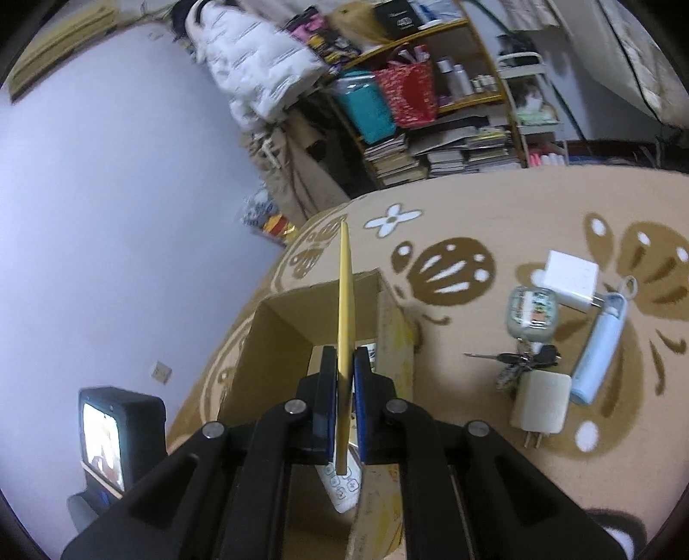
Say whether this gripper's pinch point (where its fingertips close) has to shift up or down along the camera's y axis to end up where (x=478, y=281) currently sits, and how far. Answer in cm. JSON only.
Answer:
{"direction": "up", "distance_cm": 4.3}

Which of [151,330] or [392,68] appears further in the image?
[151,330]

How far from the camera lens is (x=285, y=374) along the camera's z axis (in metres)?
0.293

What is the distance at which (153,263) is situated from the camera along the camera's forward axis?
0.970 meters

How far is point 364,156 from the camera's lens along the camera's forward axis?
110.4 centimetres

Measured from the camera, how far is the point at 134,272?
0.902 metres

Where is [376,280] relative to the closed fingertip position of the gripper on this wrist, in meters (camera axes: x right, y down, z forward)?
(0.029, -0.042, 0.105)

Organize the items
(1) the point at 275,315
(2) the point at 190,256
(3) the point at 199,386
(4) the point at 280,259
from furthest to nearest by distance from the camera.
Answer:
(2) the point at 190,256 → (4) the point at 280,259 → (3) the point at 199,386 → (1) the point at 275,315

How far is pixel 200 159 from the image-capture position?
3.562 feet

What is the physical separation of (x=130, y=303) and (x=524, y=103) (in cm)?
181.1

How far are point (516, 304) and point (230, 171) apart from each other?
4.538ft

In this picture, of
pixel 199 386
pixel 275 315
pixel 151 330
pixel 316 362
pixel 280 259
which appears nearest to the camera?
pixel 275 315

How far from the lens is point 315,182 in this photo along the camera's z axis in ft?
3.845

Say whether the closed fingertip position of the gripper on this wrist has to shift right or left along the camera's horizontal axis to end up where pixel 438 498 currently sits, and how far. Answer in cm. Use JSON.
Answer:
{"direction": "right", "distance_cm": 2.0}

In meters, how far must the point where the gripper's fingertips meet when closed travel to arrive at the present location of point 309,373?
0.217

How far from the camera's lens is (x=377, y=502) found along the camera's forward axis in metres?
0.129

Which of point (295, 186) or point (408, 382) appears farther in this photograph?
point (295, 186)

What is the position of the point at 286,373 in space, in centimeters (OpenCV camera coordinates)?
(-6.6, 10.2, 29.5)

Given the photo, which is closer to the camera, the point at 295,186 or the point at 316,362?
the point at 316,362

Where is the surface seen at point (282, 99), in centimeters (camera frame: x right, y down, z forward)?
(-19.6, -60.9, 69.6)

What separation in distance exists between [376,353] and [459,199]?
1.129 ft

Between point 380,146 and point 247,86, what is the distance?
0.599 metres

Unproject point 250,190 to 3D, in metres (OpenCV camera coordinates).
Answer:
(-0.492, -0.511, 1.293)

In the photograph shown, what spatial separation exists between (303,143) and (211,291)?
32.21 inches

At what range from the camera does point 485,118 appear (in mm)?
816

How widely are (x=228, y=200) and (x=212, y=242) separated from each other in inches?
9.08

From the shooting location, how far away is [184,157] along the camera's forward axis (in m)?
1.024
